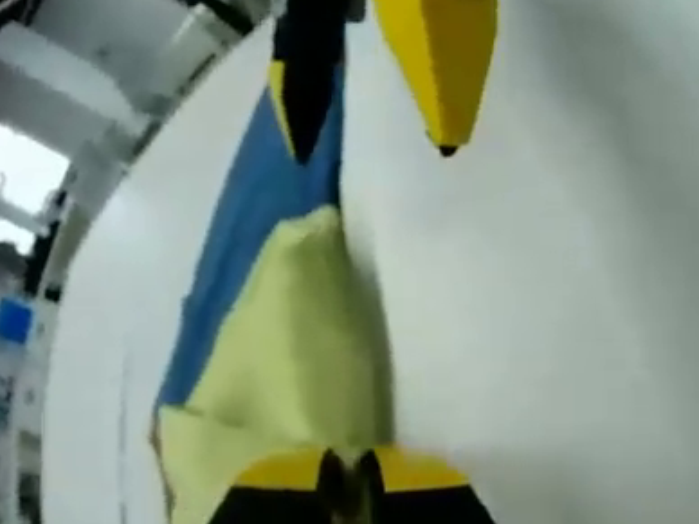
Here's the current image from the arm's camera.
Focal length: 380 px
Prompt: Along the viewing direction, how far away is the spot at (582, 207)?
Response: 12.1 cm

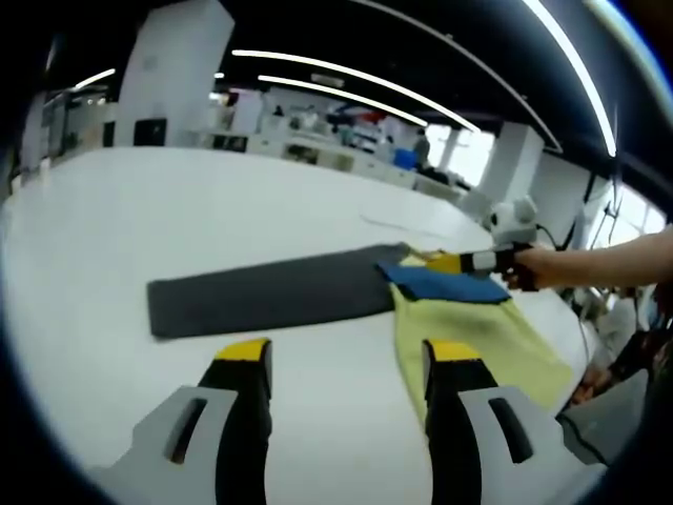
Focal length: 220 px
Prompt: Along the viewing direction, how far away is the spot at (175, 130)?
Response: 164.5 cm

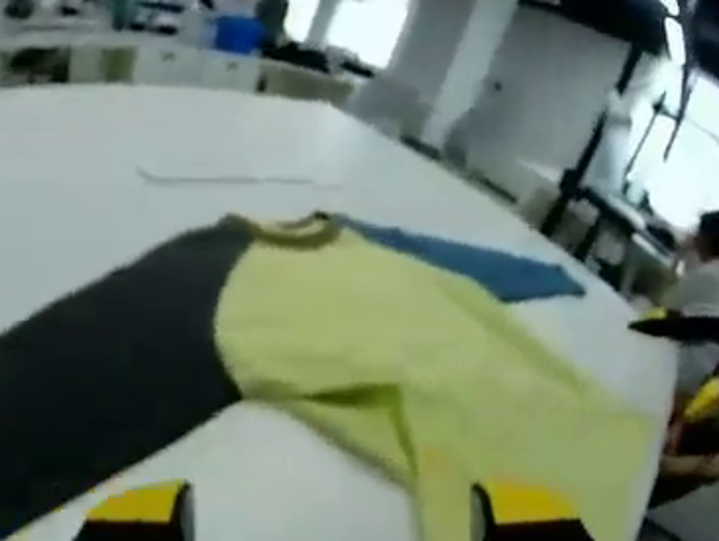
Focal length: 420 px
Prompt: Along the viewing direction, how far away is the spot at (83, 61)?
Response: 301.8 cm

